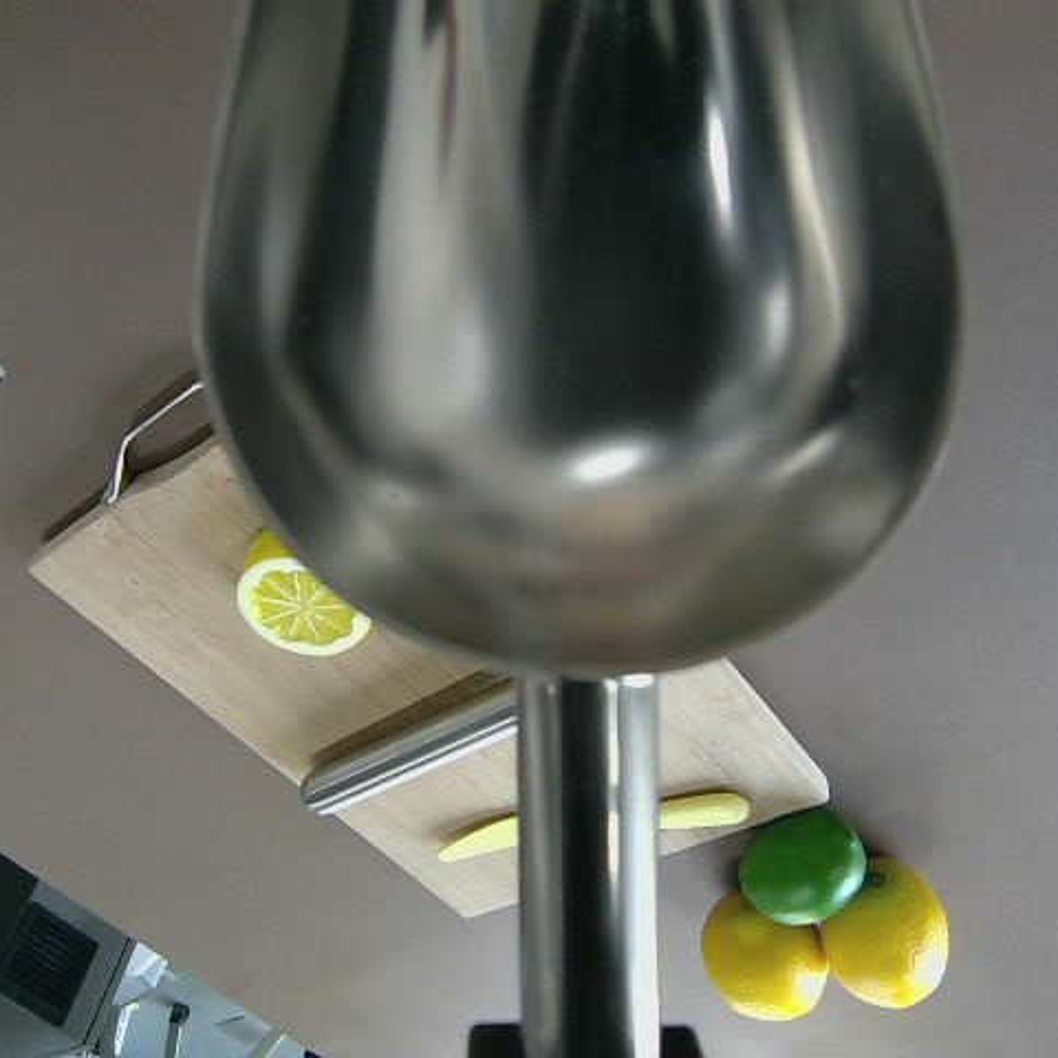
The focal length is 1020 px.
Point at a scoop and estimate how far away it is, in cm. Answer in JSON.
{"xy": [576, 318], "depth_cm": 11.5}
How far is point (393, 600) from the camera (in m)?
0.121
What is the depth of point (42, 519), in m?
0.476
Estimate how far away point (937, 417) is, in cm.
13.0
